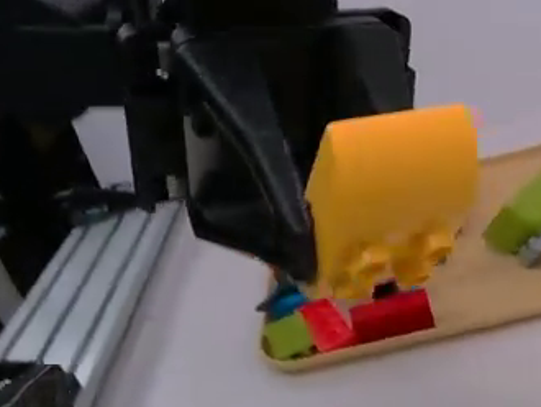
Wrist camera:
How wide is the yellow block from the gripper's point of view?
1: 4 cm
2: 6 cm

1

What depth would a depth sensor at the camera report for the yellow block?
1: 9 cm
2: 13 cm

2

